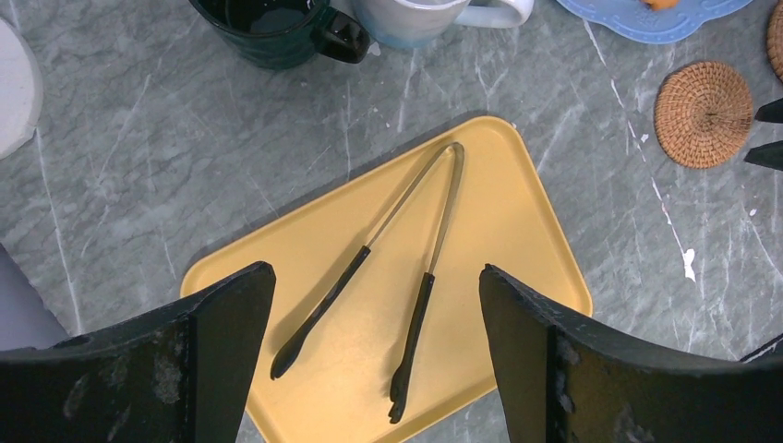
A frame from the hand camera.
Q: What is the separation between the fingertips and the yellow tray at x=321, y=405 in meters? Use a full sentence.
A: Right now, the yellow tray is 0.247 meters from the gripper tips.
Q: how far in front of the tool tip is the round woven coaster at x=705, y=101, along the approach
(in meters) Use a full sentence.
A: In the gripper's forward direction, the gap from the tips to the round woven coaster at x=705, y=101 measures 0.241 meters.
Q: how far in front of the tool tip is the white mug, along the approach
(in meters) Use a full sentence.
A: The along-axis distance from the fingertips to the white mug works out to 0.193 meters.
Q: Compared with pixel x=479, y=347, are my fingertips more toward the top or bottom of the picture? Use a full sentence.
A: The fingertips are closer to the top edge than pixel x=479, y=347.
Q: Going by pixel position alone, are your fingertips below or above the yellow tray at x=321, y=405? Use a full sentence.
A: In the picture, the fingertips are above the yellow tray at x=321, y=405.
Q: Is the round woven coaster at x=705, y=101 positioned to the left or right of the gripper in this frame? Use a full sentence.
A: To bring the tool in line with the round woven coaster at x=705, y=101, nudge it right.
